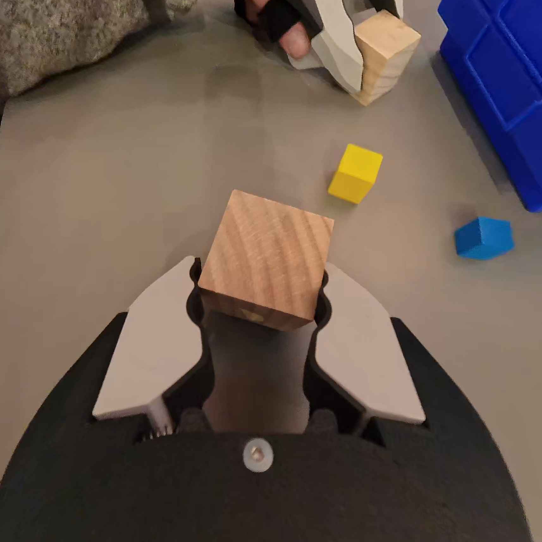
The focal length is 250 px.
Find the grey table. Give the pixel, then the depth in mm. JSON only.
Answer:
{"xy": [119, 186], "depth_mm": 183}

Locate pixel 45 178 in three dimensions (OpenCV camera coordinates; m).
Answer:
(-0.166, -0.068, 0.180)

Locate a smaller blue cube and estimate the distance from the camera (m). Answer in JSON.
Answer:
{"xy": [483, 237], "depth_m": 0.171}

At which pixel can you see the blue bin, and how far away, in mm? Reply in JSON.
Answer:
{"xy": [506, 88], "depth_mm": 191}

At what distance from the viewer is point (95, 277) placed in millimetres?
160

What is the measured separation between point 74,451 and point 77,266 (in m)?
0.145

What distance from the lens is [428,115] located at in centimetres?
23.2

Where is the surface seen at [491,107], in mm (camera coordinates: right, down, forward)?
(162, -121, 201)

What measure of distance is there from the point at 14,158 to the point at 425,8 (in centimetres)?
41.5

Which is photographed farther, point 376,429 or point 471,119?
point 471,119

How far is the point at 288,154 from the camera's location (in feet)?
0.676

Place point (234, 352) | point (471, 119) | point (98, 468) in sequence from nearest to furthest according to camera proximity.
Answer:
point (98, 468), point (234, 352), point (471, 119)

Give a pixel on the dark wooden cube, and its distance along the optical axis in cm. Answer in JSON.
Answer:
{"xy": [266, 258], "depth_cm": 11.3}

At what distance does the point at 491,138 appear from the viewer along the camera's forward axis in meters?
0.221

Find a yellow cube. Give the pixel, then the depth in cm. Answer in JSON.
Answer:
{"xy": [355, 173], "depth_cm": 17.3}

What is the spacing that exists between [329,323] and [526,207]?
0.718 feet

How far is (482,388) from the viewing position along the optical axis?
0.520 feet

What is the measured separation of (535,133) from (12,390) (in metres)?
0.356

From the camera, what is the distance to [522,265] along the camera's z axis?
0.189 metres

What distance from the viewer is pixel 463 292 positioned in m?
0.179

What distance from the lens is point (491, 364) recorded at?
164 millimetres

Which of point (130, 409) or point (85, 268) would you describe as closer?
point (130, 409)
